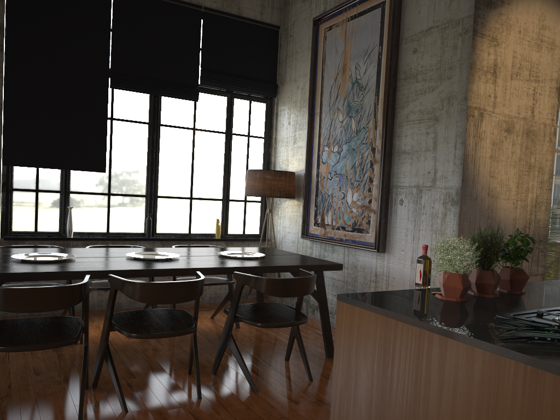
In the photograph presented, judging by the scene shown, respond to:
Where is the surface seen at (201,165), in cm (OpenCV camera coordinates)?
(-119, -91, 736)

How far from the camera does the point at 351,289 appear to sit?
612cm

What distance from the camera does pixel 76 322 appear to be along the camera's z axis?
3.82 metres

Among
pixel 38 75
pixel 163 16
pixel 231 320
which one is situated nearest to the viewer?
pixel 231 320

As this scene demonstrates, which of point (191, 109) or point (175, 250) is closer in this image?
point (175, 250)

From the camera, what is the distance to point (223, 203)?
298 inches

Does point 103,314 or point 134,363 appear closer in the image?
point 134,363

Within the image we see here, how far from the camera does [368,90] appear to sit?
5830 mm

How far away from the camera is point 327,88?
6560 millimetres

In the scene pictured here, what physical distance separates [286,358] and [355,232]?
6.08ft

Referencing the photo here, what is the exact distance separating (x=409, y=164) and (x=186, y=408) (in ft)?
11.0

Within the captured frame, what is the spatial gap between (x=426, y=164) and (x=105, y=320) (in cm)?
348

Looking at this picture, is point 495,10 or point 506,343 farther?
point 495,10

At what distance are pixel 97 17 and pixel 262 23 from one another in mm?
2471

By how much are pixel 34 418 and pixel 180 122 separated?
4696 mm

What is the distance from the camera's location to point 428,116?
16.7 feet

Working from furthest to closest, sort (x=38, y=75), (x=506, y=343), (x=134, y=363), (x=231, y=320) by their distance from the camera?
(x=38, y=75)
(x=134, y=363)
(x=231, y=320)
(x=506, y=343)

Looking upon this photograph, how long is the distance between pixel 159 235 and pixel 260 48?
330 cm

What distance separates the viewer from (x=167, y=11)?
6.85 meters

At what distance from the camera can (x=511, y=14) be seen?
16.0 feet

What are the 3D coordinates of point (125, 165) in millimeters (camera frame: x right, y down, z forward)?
(-2167, -837, 6798)

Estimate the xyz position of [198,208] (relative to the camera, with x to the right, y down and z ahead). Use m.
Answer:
(-1.25, -0.26, 7.38)

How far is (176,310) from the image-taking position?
436 cm
